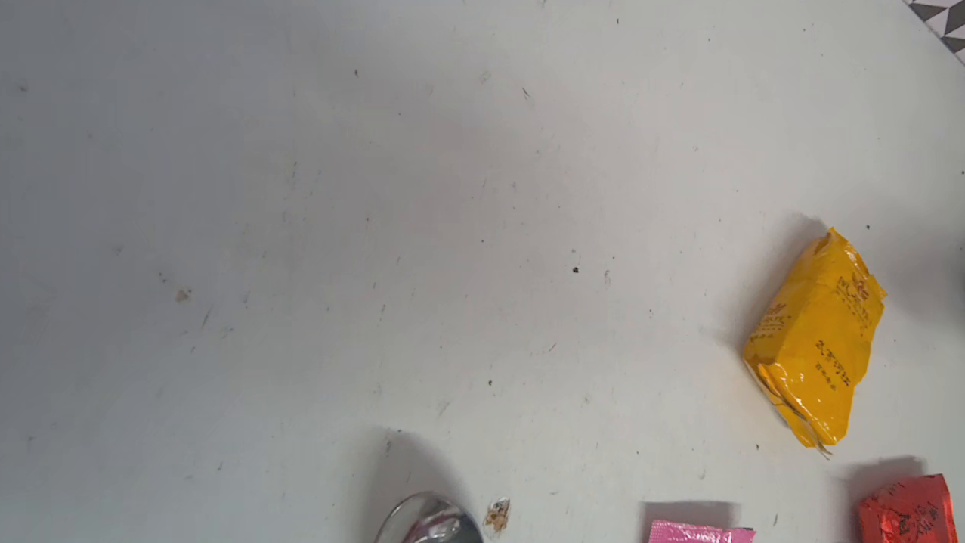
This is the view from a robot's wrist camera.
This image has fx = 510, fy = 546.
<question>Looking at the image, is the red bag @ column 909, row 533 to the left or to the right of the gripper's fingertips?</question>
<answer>right</answer>
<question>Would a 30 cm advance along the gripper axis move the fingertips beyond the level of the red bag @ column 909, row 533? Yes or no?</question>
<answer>yes</answer>
